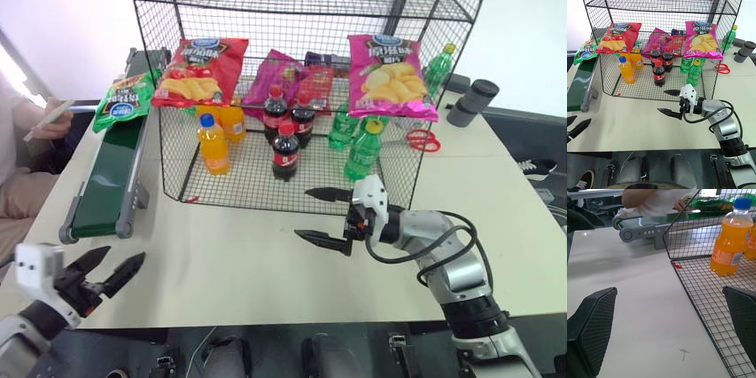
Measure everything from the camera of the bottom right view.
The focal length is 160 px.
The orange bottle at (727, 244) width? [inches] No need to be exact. About 2 inches, judging by the image.
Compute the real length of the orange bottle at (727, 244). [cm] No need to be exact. I'd put the orange bottle at (727, 244) at 16 centimeters.
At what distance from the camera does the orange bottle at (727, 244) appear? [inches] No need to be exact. Somewhere near 12 inches.
